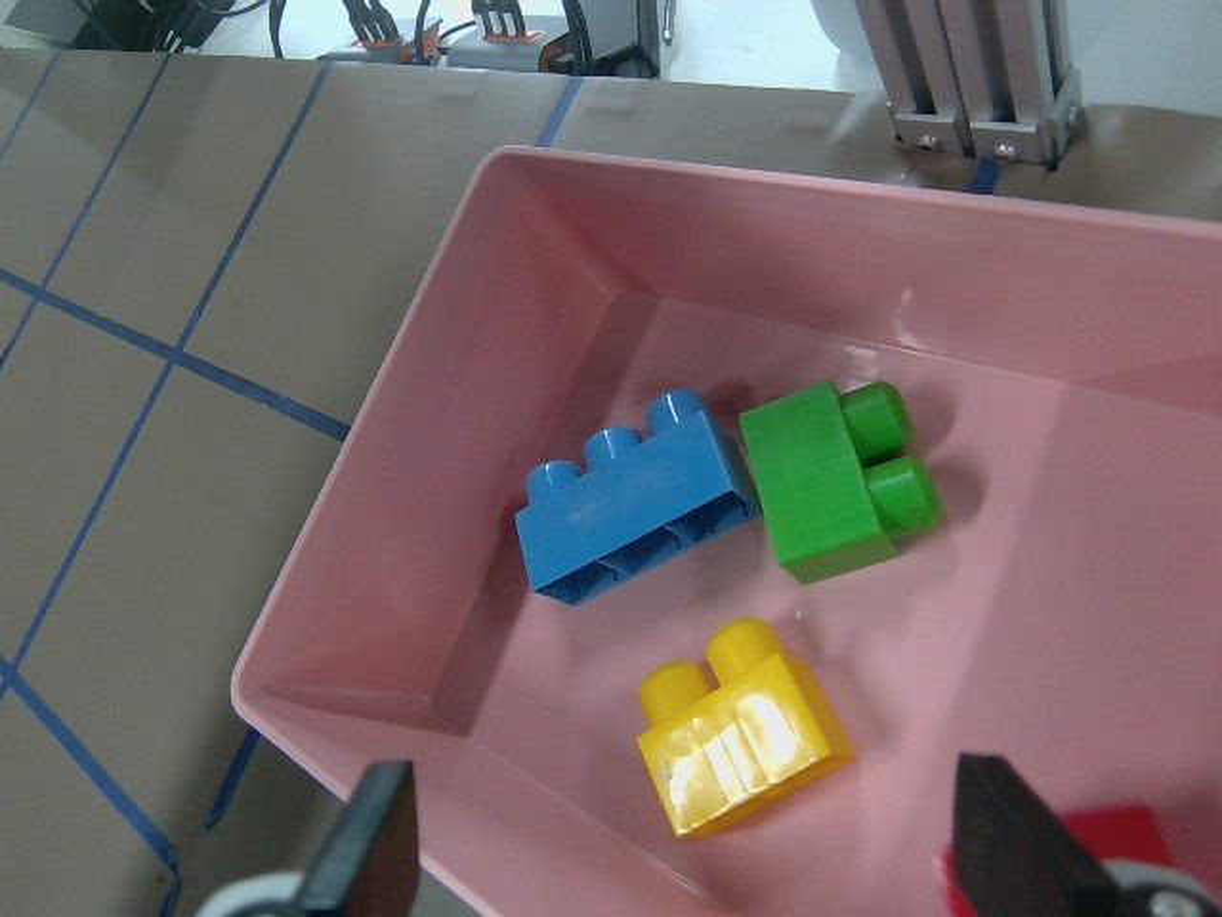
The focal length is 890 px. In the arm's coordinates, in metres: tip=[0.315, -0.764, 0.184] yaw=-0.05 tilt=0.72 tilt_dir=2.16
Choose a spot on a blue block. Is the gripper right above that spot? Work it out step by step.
Blue block: at (652, 497)
Spot straight below the gripper: (899, 823)
Offset right in the image ≈ -0.069 m
Offset up in the image ≈ 0.120 m
Image right, in the arm's axes = (cos(yaw), sin(yaw)) = (cos(-0.05), sin(-0.05)) = (0.999, -0.050)
Image up, in the arm's axes = (-sin(yaw), cos(yaw)) = (0.050, 0.999)
Move = offset right × image right + offset up × image up = -0.069 × (0.999, -0.050) + 0.120 × (0.050, 0.999) = (-0.063, 0.123) m
Goal = tip + move = (0.315, -0.764) + (-0.063, 0.123) = (0.252, -0.641) m
Length of the move = √((-0.063)² + 0.123²) = 0.138 m
Lined up (within 0.02 m)? 0.138 ≥ 0.02, so no
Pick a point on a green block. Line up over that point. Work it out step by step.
Green block: at (842, 495)
Spot straight below the gripper: (899, 823)
Offset right in the image ≈ 0.005 m (as if seen from straight overhead; perspective puts the point's pixel left of the landing spot)
Offset up in the image ≈ 0.104 m
Image right, in the arm's axes = (cos(yaw), sin(yaw)) = (cos(-0.05), sin(-0.05)) = (0.999, -0.050)
Image up, in the arm's axes = (-sin(yaw), cos(yaw)) = (0.050, 0.999)
Move = offset right × image right + offset up × image up = 0.005 × (0.999, -0.050) + 0.104 × (0.050, 0.999) = (0.010, 0.104) m
Goal = tip + move = (0.315, -0.764) + (0.010, 0.104) = (0.325, -0.660) m
Length of the move = √(0.010² + 0.104²) = 0.104 m
Lined up before moving (within 0.02 m)? 0.104 ≥ 0.02, so no
